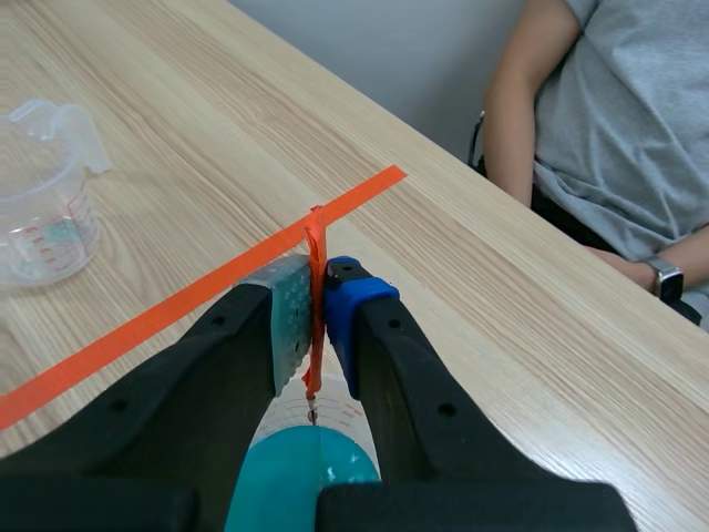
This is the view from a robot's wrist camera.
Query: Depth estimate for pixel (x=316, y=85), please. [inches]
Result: 19.6 in
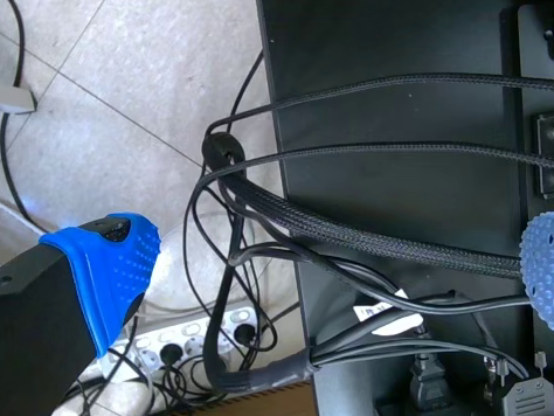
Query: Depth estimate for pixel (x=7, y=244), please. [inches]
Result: 31.8 in
